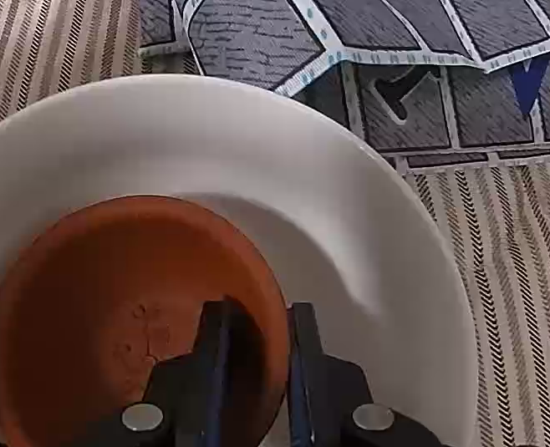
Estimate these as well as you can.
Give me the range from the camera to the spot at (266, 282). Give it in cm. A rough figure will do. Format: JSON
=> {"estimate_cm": 11}
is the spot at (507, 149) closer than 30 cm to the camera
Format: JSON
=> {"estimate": true}
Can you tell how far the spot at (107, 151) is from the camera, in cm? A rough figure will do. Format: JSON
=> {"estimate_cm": 11}
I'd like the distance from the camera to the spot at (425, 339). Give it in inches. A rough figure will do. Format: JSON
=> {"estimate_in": 4}
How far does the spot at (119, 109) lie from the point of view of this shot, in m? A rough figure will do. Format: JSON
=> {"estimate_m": 0.11}
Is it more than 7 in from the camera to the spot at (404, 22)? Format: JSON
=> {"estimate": false}
